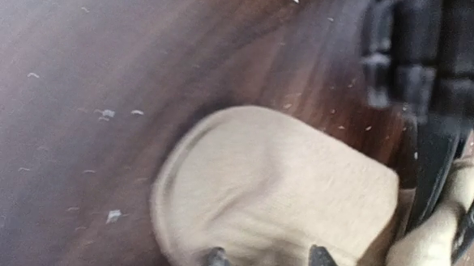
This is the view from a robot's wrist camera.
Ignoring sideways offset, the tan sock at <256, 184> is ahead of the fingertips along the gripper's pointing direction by 0.03 metres.
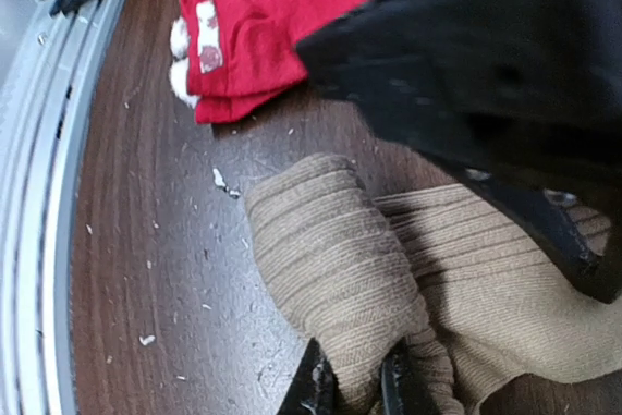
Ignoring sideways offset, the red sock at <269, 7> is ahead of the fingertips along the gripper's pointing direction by 0.11 metres.
